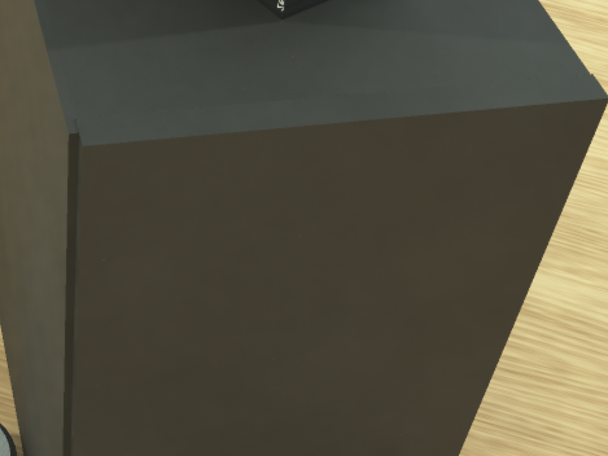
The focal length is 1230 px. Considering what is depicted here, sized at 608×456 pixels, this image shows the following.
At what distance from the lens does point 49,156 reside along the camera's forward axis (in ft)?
1.546

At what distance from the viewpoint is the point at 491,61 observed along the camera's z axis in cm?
48.0

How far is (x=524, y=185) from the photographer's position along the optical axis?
19.58 inches

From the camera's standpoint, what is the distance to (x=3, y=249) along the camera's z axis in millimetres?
745

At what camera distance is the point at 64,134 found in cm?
42.6

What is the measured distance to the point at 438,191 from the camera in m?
0.484

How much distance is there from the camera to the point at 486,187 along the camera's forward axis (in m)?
0.491

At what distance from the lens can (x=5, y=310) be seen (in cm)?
78.1

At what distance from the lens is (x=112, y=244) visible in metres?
0.450

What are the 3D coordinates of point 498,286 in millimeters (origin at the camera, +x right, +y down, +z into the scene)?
(85, 26, 543)
